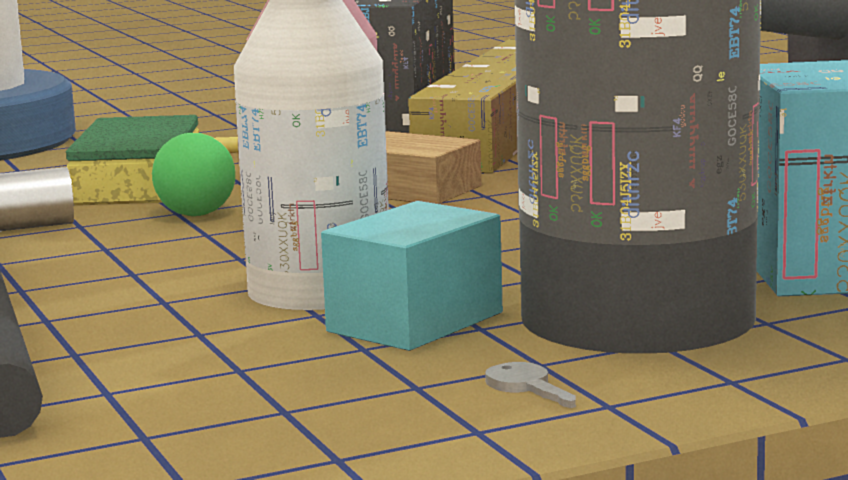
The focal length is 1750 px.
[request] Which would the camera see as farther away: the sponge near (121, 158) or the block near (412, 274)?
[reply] the sponge
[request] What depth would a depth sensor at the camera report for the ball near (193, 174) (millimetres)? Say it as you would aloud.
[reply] eight hundred eighteen millimetres
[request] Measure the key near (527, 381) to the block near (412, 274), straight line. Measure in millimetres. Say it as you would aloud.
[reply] sixty-six millimetres
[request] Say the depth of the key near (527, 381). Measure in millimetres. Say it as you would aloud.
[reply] five hundred eighty-seven millimetres
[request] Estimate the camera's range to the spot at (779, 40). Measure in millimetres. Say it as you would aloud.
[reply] one thousand three hundred eight millimetres
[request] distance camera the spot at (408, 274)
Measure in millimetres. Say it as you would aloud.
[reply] six hundred twenty-five millimetres
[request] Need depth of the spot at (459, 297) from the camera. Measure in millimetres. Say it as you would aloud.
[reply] six hundred fifty-one millimetres
